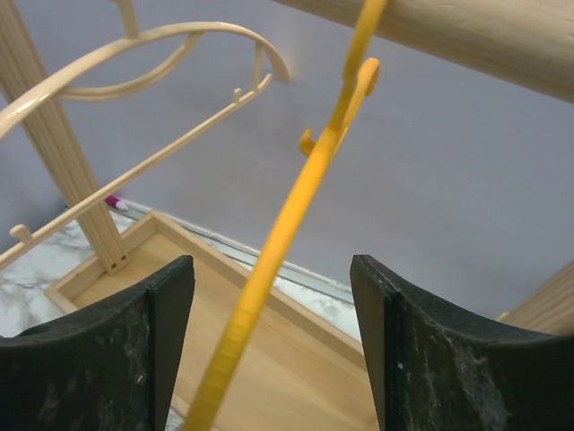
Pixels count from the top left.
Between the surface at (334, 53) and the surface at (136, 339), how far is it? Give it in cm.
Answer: Approximately 39.5 cm.
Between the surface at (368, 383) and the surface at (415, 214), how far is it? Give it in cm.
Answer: Approximately 28.5 cm.
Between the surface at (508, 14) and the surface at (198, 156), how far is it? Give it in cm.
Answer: Approximately 55.3 cm.
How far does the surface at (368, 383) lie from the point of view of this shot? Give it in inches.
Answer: Approximately 22.4 in.
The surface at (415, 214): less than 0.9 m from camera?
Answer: Yes.
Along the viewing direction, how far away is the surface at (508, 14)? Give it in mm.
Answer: Approximately 110 mm.
